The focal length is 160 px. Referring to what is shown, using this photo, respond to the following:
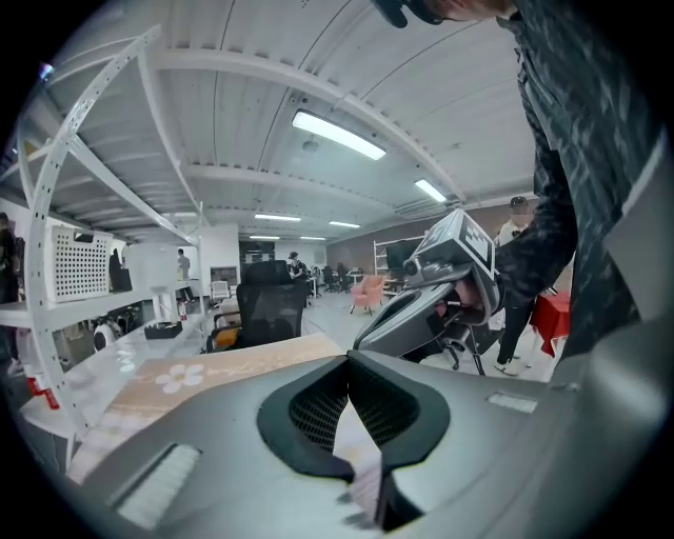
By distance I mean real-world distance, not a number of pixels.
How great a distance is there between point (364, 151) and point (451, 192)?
2.824 meters

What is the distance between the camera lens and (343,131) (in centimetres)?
138.4

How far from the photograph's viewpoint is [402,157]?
7.539ft

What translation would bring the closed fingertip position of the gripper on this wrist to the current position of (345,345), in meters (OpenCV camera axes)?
(0.083, 1.058, 2.095)

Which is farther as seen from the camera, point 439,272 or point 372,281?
point 372,281

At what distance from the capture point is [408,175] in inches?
112.86

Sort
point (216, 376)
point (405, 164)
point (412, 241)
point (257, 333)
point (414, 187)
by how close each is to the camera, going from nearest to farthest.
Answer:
1. point (216, 376)
2. point (257, 333)
3. point (405, 164)
4. point (414, 187)
5. point (412, 241)

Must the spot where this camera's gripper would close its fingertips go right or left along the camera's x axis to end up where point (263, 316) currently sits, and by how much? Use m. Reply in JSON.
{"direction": "left", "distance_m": 0.544}

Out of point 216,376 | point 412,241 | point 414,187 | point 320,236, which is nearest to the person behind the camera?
point 216,376

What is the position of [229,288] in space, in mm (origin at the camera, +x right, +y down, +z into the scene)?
(-3938, 659, 4967)

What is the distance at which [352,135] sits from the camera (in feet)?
4.762

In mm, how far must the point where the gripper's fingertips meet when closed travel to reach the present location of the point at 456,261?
127

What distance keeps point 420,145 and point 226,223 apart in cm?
578.8

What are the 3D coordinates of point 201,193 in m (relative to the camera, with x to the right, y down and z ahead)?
(-3.193, -1.795, 2.767)

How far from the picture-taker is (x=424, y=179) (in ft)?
7.828

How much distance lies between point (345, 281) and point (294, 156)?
4176 millimetres

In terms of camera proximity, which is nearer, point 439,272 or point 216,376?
point 439,272

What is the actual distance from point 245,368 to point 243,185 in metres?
3.760

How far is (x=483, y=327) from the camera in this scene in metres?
0.123

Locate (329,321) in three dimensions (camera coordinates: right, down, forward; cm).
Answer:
(-22.1, 106.7, 320.7)

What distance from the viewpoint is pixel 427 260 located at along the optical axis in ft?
0.562

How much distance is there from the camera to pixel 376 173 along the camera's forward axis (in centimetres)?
287.4

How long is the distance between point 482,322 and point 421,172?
11.824ft

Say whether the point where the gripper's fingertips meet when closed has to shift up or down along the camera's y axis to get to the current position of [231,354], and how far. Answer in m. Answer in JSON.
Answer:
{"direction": "down", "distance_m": 0.285}

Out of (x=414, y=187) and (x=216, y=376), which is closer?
(x=216, y=376)

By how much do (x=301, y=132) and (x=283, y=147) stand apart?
443 millimetres

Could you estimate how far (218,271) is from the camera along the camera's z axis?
4.743m
